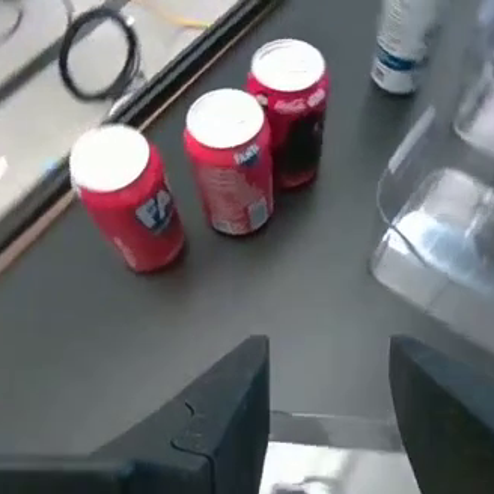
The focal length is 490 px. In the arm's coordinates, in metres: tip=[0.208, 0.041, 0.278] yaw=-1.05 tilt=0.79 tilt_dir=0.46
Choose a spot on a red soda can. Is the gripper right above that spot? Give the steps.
Red soda can: pixel (288, 82)
Going straight down, the gripper lands at: (277, 464)
Error right in the image ≈ 0.002 m
Error up in the image ≈ 0.261 m
Image right, in the arm's axes = (cos(yaw), sin(yaw)) = (cos(-1.05), sin(-1.05)) = (0.498, -0.867)
Image up, in the arm's axes = (-sin(yaw), cos(yaw)) = (0.867, 0.498)
Move = error right · image right + error up · image up = 0.002 · (0.498, -0.867) + 0.261 · (0.867, 0.498) = (0.227, 0.128) m
New position = tip + move = (0.208, 0.041) + (0.227, 0.128) = (0.435, 0.169) m
Distance to move = √(0.227² + 0.128²) = 0.261 m
Lined up (within 0.02 m)? 0.261 ≥ 0.02, so no
